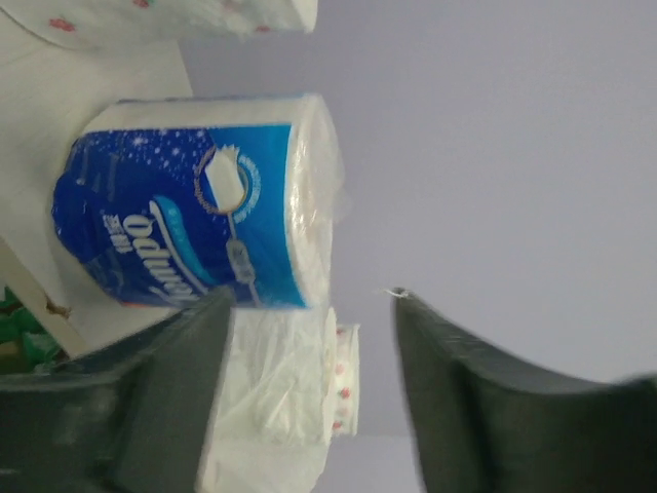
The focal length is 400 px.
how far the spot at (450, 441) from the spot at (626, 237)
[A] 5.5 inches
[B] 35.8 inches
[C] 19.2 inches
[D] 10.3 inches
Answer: [C] 19.2 inches
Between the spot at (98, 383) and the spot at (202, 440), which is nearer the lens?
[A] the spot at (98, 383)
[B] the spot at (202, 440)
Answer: [A] the spot at (98, 383)
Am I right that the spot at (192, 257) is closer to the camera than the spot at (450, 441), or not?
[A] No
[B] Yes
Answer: [A] No
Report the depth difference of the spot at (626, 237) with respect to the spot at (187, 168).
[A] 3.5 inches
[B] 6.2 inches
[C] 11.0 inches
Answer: [C] 11.0 inches
